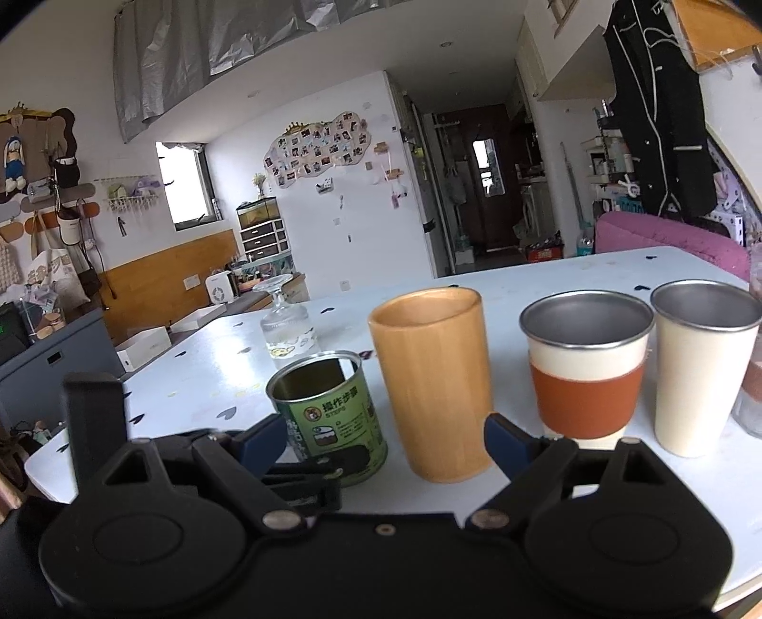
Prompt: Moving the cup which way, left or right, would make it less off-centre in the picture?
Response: left

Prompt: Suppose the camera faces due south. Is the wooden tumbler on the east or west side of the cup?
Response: east

